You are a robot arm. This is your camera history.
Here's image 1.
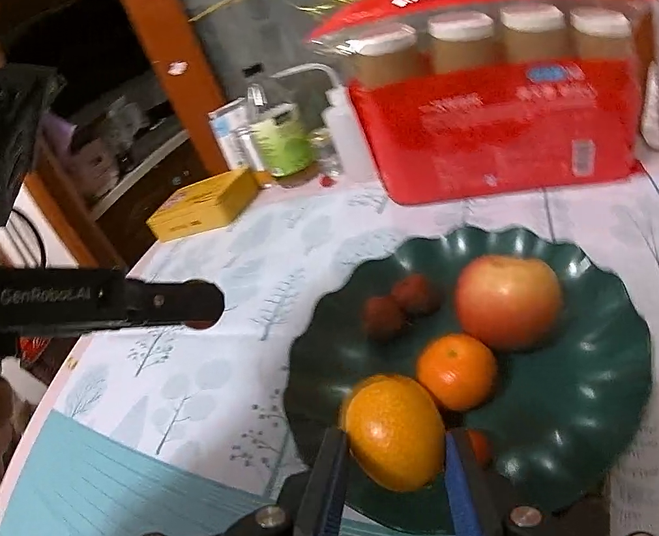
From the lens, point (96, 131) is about 53.3 inches away.
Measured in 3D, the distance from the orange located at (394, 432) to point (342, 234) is 13.4 inches.
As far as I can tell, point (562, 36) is 10.4 inches from the camera.
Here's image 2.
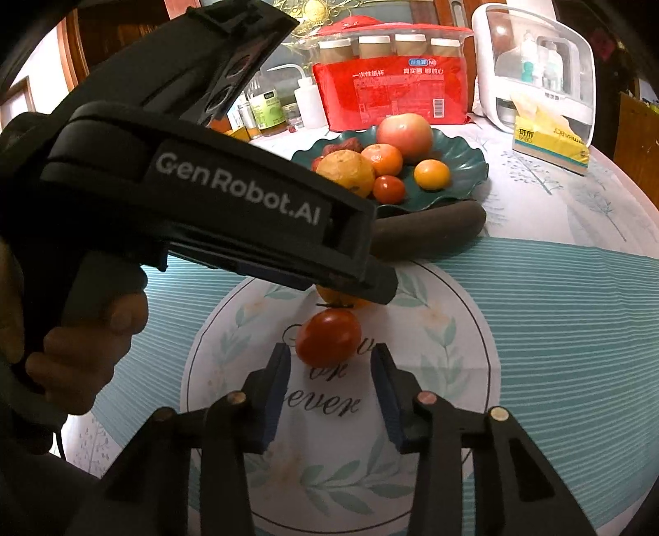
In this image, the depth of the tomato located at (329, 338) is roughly 4.8 inches.
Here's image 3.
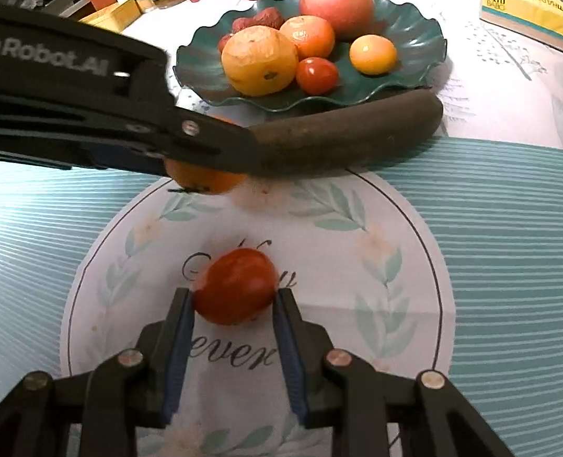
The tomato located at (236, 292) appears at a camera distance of 4.5 inches.
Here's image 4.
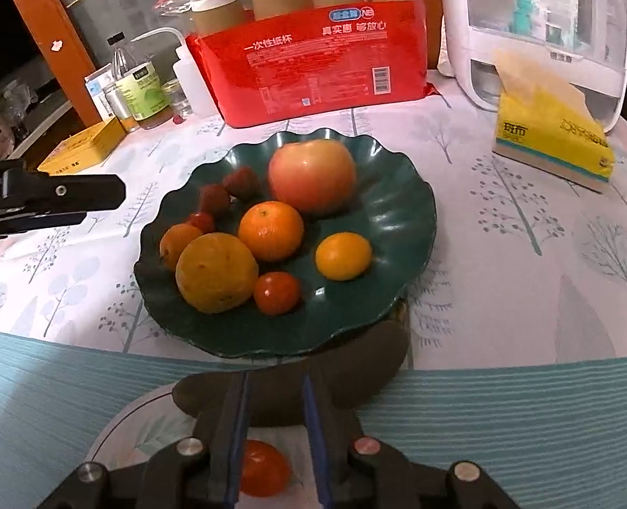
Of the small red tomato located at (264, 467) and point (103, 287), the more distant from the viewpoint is point (103, 287).
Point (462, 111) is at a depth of 14.6 inches.
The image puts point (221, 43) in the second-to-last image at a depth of 10.0 inches.
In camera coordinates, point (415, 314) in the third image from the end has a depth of 5.8 inches.
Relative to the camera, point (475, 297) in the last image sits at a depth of 8.0 inches.
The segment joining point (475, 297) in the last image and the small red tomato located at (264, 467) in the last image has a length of 6.6 inches.
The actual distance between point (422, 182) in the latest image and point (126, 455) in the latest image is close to 11.5 inches.
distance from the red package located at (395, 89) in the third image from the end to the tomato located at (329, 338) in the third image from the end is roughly 17.3 inches
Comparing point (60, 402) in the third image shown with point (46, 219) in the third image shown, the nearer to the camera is point (60, 402) in the third image shown.
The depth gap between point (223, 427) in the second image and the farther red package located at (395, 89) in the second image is 10.8 inches.
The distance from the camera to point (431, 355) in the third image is 4.5 inches.
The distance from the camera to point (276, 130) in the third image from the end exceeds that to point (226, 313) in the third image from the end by 14.1 inches.
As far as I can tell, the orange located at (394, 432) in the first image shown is 4.3 inches from the camera.
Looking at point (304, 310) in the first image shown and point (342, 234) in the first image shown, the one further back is point (342, 234) in the first image shown.
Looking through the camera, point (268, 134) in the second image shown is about 21.4 inches away.
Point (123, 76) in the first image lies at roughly 69.4 inches from the camera.
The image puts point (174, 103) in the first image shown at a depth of 27.5 inches.
